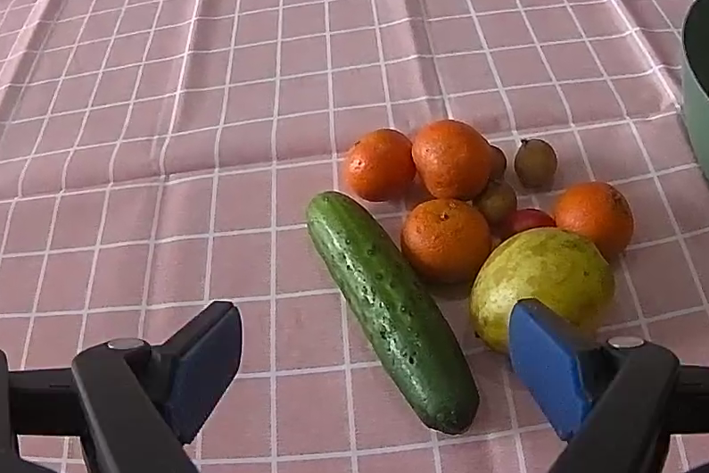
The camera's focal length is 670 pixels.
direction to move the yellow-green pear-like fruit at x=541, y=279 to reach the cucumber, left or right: left
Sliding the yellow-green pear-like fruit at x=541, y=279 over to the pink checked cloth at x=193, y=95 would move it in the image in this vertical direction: up.
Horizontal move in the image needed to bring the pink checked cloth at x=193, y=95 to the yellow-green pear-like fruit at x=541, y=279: right.
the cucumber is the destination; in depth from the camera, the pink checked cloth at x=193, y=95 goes closer
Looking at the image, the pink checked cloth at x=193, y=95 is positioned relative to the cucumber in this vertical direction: up.
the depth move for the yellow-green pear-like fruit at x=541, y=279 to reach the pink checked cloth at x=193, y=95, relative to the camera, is farther
